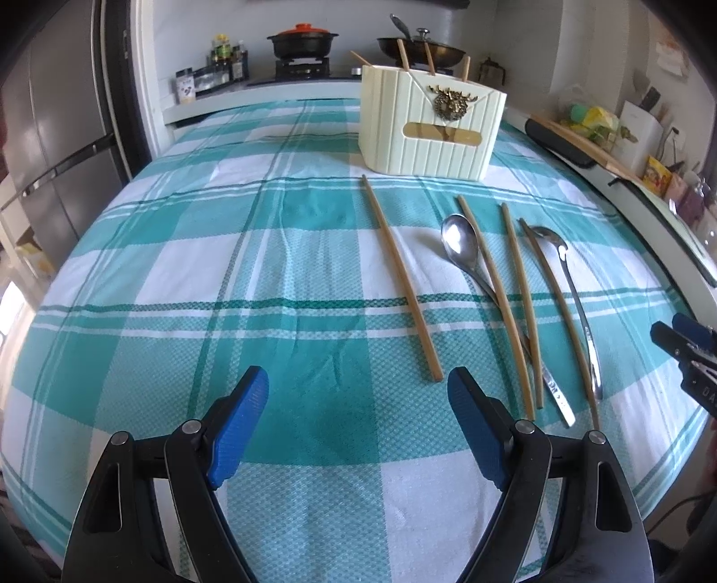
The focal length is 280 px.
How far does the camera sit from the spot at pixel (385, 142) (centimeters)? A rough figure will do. Close to 26 cm.
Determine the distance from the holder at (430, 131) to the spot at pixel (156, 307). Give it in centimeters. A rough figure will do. Just about 31 cm.
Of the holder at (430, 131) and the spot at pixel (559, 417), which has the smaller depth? That would be the spot at pixel (559, 417).
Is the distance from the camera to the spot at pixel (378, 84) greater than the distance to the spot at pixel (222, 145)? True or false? false
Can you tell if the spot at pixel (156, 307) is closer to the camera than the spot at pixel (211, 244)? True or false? true
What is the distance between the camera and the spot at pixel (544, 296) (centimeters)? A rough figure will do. The camera is 18 cm from the spot at pixel (544, 296).
